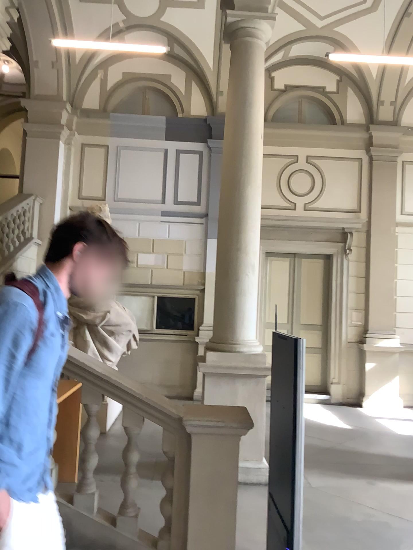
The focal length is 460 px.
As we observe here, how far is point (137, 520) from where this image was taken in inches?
163

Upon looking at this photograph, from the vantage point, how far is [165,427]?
2.93 m

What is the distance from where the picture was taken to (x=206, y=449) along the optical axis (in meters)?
2.84

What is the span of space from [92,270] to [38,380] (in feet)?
1.22

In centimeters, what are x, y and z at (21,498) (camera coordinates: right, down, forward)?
(-56, 70, 141)

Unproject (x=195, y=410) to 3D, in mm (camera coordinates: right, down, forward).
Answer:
(-64, 914, 2963)

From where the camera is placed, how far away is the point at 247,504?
431 cm

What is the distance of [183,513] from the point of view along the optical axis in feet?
9.35

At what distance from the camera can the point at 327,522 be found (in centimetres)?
425

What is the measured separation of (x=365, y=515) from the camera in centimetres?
434

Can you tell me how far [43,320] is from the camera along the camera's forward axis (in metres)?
1.36

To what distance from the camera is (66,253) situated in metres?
1.43

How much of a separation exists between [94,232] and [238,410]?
191 cm

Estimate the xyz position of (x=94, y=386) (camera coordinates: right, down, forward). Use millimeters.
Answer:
(-704, 748, 2912)
